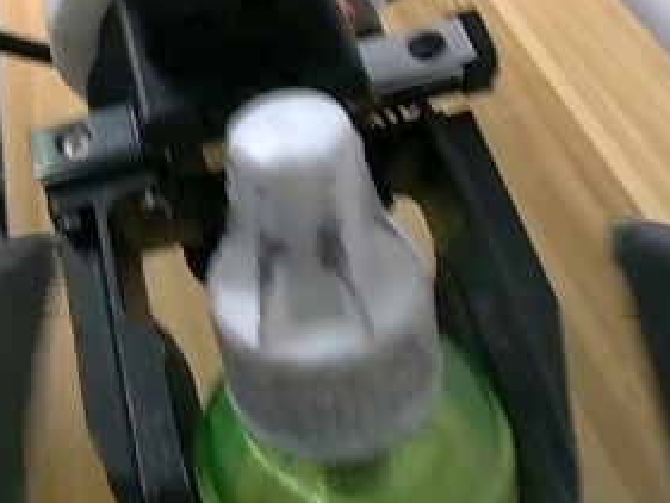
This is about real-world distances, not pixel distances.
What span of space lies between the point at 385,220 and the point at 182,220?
0.200 ft

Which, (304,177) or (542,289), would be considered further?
(542,289)

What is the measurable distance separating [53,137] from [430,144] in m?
0.06

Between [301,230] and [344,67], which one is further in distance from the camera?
[344,67]

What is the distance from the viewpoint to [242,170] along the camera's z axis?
0.10 metres

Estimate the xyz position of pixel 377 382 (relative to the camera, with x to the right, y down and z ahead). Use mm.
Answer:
(5, 15, 109)

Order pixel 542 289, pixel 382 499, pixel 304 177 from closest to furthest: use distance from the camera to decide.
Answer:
pixel 304 177, pixel 382 499, pixel 542 289

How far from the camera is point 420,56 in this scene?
0.15 m

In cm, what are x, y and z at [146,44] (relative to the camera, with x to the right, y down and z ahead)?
(-3.0, -3.3, 14.5)

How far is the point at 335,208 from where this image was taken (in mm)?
98

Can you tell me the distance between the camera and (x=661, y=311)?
0.10 metres

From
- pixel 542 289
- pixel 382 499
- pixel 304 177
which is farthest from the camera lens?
pixel 542 289

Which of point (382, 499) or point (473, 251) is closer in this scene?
point (382, 499)

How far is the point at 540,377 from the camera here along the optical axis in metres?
0.14

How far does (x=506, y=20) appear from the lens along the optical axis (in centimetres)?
40.2

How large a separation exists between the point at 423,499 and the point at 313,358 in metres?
0.03

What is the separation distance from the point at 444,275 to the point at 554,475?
3.8 cm

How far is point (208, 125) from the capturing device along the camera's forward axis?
140 mm

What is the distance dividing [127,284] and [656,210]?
24.3 cm

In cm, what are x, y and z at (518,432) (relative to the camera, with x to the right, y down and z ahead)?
(2.5, 2.5, 13.5)

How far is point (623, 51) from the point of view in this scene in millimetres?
387

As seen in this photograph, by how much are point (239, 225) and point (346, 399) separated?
0.078ft

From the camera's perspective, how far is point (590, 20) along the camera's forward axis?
0.40 m
